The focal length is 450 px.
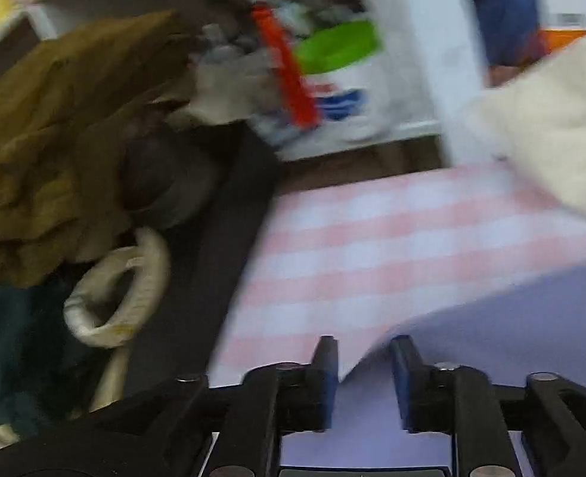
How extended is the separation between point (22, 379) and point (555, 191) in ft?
1.38

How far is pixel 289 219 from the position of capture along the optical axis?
40.1 centimetres

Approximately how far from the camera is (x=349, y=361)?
27.2cm

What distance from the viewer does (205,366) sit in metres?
0.32

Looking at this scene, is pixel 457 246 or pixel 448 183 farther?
pixel 448 183

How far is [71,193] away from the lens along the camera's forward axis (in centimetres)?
29.1

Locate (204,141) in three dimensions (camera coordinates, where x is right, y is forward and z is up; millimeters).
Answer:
(-86, 410, 91)

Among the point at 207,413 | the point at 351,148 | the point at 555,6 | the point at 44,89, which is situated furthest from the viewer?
the point at 351,148

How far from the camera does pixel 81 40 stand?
329 millimetres

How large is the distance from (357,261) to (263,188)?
0.437 ft

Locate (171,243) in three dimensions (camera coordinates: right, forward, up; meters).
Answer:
(-0.100, 0.357, -0.004)

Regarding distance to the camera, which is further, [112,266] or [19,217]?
[112,266]

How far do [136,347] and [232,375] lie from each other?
79 millimetres

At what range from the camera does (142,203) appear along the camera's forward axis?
34.4cm

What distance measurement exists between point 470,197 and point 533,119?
80mm

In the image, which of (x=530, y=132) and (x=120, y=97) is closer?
(x=530, y=132)

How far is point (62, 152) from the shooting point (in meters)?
0.30

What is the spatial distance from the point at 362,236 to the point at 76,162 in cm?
23.0

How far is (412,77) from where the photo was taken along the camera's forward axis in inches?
15.39

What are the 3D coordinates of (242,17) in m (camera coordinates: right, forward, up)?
(-0.071, 0.503, 0.271)

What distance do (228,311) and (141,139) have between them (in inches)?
5.87

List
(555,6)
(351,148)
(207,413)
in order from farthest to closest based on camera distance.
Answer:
1. (351,148)
2. (555,6)
3. (207,413)

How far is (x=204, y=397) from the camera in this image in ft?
0.30
